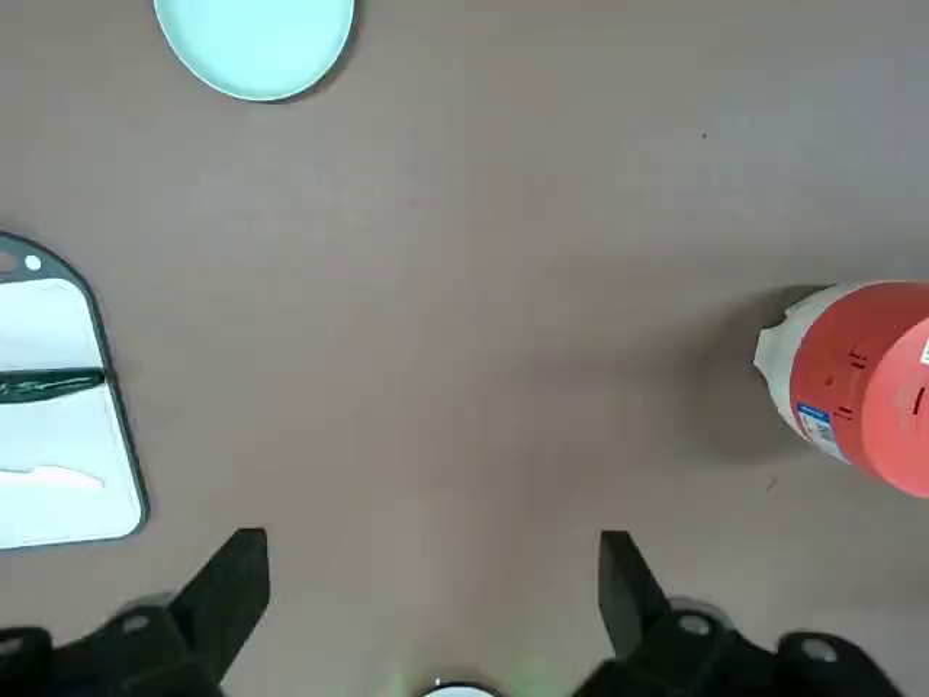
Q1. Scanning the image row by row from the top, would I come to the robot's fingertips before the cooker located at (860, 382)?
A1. no

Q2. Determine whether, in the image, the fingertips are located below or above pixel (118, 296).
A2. below

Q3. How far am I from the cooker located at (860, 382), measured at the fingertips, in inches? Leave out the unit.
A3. 17.3

